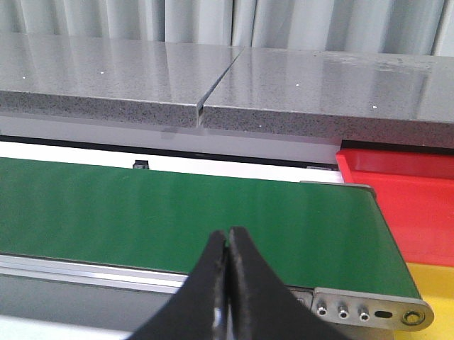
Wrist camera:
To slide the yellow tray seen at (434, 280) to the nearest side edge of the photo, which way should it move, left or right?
Right
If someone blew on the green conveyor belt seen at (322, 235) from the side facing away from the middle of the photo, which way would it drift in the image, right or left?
Left
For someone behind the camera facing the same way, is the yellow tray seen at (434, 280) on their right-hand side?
Yes
